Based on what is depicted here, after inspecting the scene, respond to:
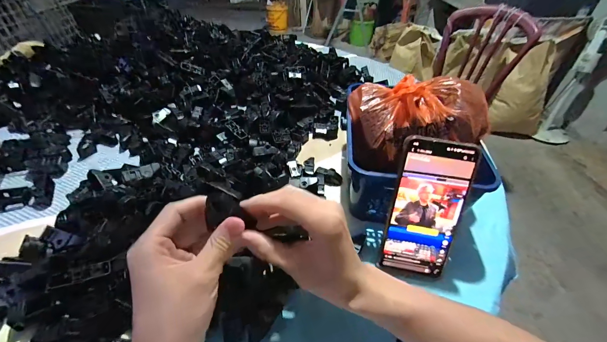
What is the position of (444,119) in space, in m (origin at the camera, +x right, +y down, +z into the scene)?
(0.183, -0.067, 0.366)

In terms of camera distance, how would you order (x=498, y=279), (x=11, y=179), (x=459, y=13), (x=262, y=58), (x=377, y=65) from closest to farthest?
(x=498, y=279)
(x=11, y=179)
(x=262, y=58)
(x=377, y=65)
(x=459, y=13)

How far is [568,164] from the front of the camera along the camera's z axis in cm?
209.3

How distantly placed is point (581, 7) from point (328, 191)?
2629 mm

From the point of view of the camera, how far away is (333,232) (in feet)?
0.729

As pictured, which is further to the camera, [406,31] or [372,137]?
[406,31]

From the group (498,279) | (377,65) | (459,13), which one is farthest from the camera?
(459,13)

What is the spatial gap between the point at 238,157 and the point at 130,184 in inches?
5.81

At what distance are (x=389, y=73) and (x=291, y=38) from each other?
14.11 inches

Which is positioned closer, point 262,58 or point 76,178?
point 76,178

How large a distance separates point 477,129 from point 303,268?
0.956 ft

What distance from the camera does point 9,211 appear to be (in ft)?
1.235

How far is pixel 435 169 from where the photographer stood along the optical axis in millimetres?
301

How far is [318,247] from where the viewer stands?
0.751ft

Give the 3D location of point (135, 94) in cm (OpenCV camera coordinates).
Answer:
(-32.6, -15.0, 54.8)

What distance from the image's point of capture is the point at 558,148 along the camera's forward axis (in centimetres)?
210.9

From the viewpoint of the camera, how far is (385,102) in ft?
1.298

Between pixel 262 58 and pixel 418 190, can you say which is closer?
pixel 418 190

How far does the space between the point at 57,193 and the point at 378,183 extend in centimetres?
44.7

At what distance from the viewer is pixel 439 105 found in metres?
0.372

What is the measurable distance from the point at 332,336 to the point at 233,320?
99 mm

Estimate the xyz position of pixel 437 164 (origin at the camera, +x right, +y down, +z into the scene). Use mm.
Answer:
(142, -7, 299)

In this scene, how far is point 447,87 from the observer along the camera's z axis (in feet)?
1.274
